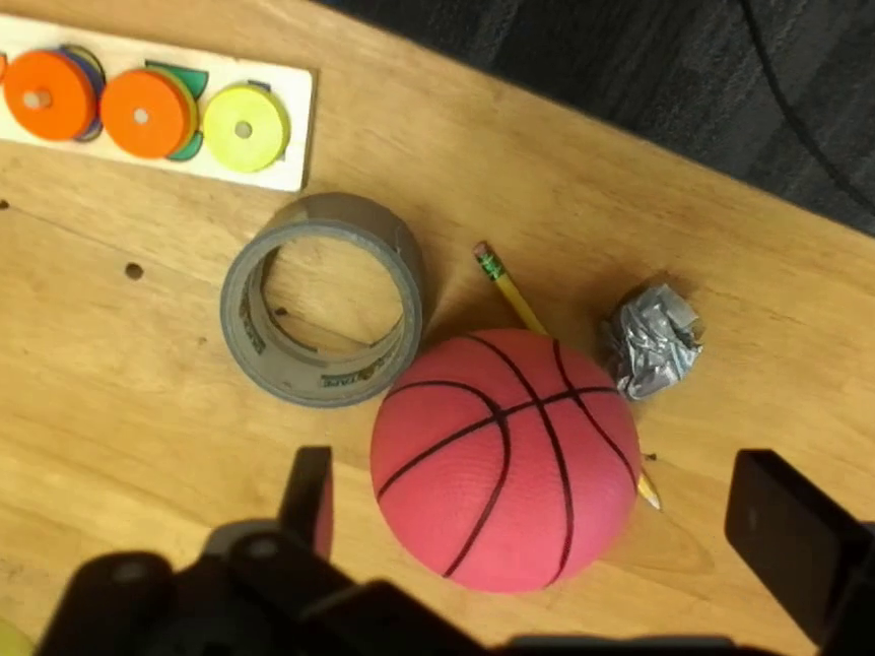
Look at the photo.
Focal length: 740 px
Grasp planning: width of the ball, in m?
0.112 m
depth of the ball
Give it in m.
0.281 m
